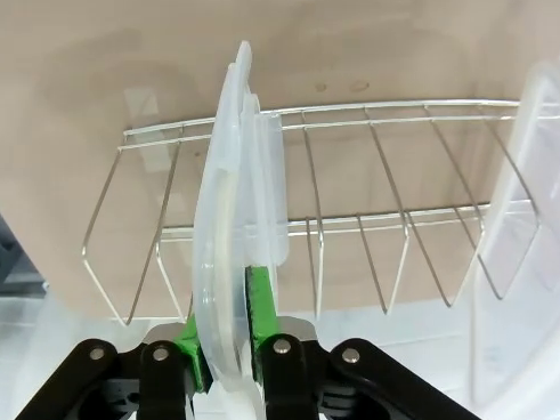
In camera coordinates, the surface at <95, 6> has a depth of 19.5 centimeters.
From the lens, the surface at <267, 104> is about 24.1 centimeters away.
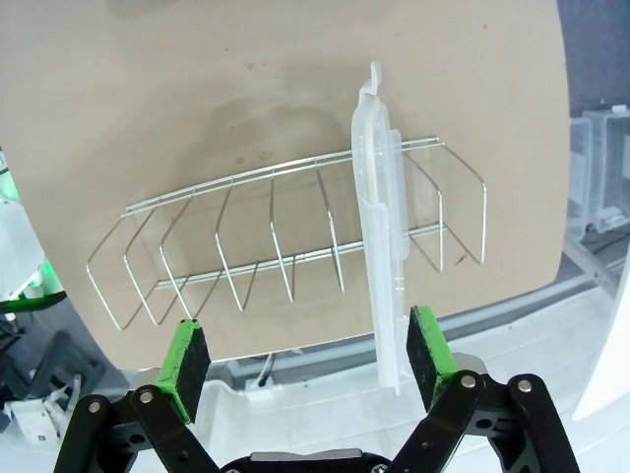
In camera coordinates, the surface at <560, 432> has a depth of 6.8 centimeters.
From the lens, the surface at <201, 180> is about 31.3 centimeters away.
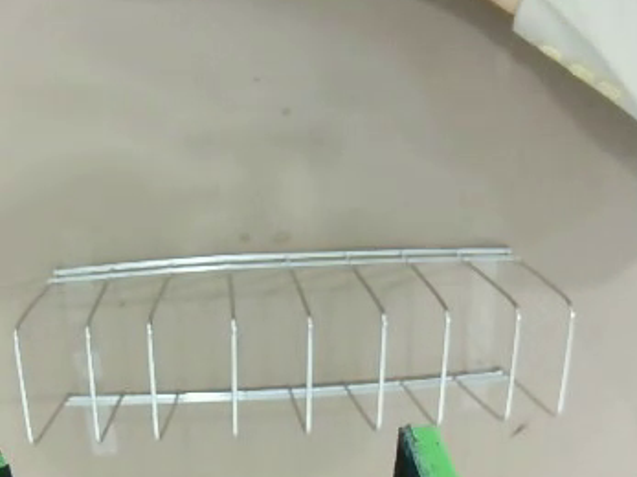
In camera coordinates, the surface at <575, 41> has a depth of 33.6 centimeters.
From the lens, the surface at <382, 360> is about 44.3 centimeters away.
